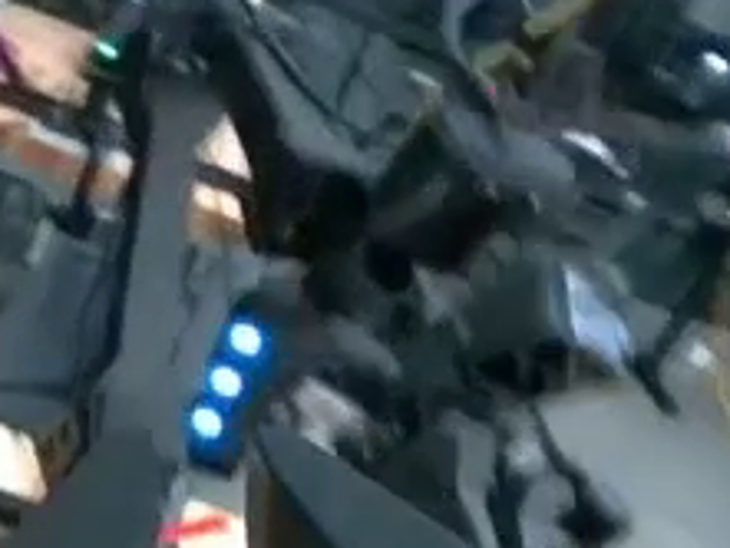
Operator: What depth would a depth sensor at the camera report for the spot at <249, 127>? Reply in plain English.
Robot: Roughly 61.1 centimeters from the viewpoint.
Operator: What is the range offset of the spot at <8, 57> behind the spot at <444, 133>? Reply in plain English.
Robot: 134.4 centimeters, approximately.
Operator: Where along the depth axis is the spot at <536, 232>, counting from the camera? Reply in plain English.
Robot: Approximately 45.6 centimeters.
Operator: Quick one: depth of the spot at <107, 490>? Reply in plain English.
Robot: About 8.7 centimeters.
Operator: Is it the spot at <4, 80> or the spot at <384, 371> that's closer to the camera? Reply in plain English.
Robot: The nearer one is the spot at <384, 371>.
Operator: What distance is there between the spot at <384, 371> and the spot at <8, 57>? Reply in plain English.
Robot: Roughly 158.7 centimeters in a straight line.
